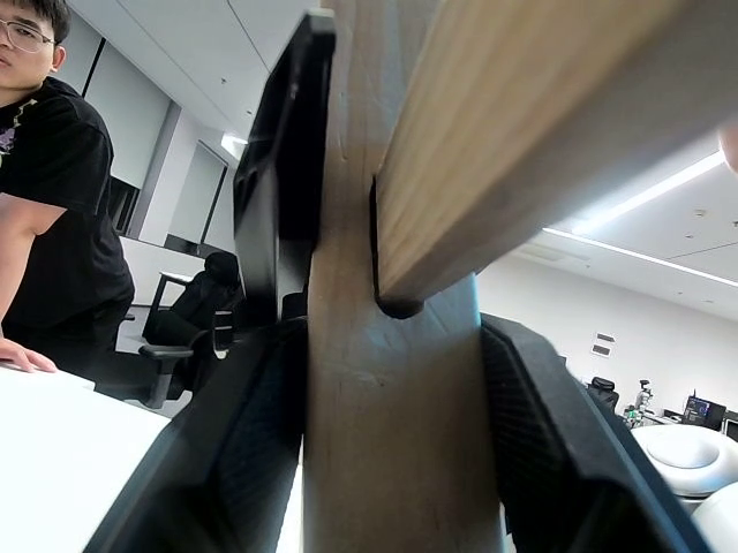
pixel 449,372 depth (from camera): 3 inches
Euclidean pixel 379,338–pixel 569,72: 2 inches
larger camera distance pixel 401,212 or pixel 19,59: Pixel 19,59
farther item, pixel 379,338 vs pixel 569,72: Pixel 379,338
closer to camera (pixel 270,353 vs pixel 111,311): Pixel 270,353
